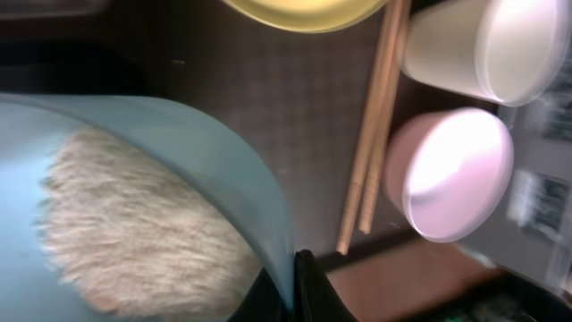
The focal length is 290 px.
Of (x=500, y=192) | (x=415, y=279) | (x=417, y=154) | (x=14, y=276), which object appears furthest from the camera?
(x=415, y=279)

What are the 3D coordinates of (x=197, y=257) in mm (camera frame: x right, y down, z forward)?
(-42, 45, 136)

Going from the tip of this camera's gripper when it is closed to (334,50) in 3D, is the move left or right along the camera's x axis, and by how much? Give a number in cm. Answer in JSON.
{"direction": "right", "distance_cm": 3.7}

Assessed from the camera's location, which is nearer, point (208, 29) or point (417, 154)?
point (208, 29)

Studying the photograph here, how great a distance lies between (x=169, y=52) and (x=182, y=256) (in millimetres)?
128

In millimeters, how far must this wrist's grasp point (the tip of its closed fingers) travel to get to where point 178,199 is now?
62

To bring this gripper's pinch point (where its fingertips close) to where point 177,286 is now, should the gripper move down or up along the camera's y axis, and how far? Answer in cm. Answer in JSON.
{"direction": "down", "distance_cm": 2.6}

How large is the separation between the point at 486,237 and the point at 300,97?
0.262 m

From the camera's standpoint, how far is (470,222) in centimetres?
27.5

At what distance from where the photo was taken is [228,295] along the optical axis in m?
0.138

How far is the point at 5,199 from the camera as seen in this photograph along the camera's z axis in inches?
4.73

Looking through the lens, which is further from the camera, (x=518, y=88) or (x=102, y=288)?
(x=518, y=88)

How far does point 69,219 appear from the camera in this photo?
0.426 feet

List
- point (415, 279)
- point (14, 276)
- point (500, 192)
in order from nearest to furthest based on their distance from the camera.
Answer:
point (14, 276)
point (500, 192)
point (415, 279)

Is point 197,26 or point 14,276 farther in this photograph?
point 197,26

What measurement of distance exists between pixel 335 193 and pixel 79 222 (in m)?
0.195

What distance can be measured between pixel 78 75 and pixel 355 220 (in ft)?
0.815

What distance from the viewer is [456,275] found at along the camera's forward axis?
376 millimetres

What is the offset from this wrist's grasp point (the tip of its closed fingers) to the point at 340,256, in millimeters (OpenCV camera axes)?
(53, 62, 197)

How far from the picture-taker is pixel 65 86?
17.2 centimetres

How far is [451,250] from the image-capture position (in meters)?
0.359

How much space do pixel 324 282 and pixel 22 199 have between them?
134 mm

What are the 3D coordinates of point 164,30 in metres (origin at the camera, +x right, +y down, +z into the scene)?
(-0.078, -0.083, 0.182)

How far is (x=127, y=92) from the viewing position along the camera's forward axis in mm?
184

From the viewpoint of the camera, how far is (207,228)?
0.436 feet

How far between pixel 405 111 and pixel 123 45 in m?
0.230

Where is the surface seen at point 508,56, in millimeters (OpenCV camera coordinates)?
(140, -67, 183)
